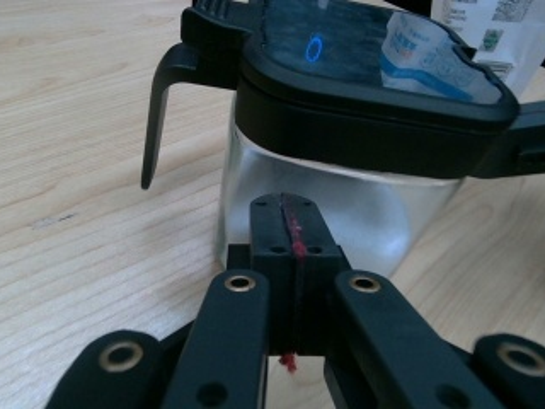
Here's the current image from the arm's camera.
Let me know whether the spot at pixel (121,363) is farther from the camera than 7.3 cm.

nope

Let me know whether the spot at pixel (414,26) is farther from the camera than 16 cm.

nope

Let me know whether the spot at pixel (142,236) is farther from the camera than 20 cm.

nope

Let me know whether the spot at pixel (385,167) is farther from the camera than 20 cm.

nope

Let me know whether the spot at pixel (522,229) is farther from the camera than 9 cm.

yep

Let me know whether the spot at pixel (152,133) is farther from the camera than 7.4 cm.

yep

